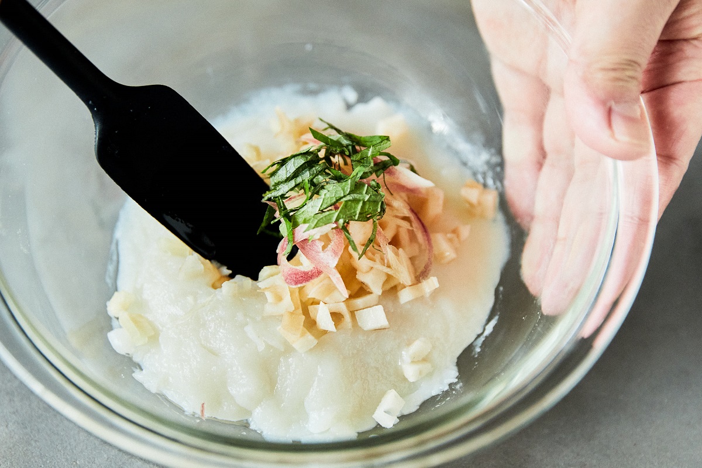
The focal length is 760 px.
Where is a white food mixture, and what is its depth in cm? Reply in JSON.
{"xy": [315, 321], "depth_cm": 28.1}
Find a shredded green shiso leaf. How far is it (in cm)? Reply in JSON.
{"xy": [330, 185], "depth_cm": 26.9}
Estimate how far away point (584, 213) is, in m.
0.278
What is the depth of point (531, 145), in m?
0.307
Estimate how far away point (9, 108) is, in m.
0.283
